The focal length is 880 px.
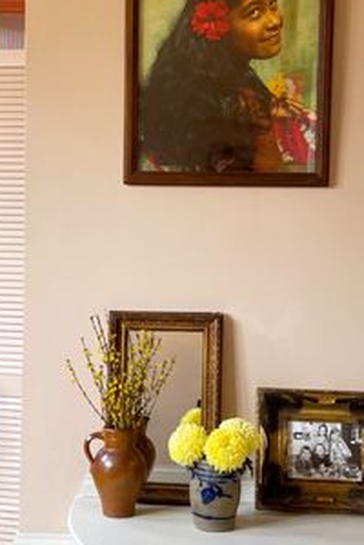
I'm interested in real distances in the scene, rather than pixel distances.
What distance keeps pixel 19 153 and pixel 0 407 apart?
100cm

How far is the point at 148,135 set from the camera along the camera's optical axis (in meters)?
2.79

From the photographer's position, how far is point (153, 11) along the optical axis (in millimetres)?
2776

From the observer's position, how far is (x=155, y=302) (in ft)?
9.36

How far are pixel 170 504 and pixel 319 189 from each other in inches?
43.3

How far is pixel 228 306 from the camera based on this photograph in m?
2.84

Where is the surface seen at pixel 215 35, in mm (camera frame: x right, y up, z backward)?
(105, 744, -2764)

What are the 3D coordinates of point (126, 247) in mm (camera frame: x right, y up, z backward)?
(-180, 79, -2843)

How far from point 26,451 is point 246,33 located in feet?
5.01

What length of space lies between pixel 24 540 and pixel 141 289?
3.02ft

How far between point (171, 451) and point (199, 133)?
3.24 ft

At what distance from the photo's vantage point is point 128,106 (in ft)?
9.12

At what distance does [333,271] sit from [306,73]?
627mm

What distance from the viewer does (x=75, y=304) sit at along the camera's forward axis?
2871 mm

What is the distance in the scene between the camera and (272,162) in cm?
278

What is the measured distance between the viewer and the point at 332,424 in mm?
2773

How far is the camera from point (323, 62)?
108 inches

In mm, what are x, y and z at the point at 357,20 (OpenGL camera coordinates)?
(544, 783, -2753)
